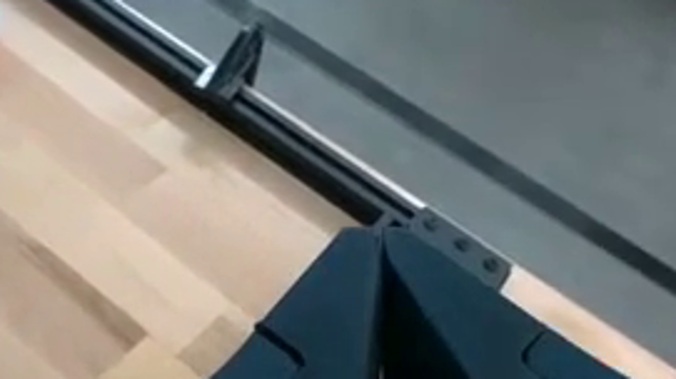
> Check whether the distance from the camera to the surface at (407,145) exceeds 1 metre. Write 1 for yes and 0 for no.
1
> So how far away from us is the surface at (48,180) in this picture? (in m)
0.45 metres.
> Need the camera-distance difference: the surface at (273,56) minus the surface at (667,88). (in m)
-0.33 metres.
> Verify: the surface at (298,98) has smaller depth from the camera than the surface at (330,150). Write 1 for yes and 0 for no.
0
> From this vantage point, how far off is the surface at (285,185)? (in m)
0.49 metres.
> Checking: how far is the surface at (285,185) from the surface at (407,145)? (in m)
1.42 metres.
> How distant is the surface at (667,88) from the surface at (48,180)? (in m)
2.19 metres.
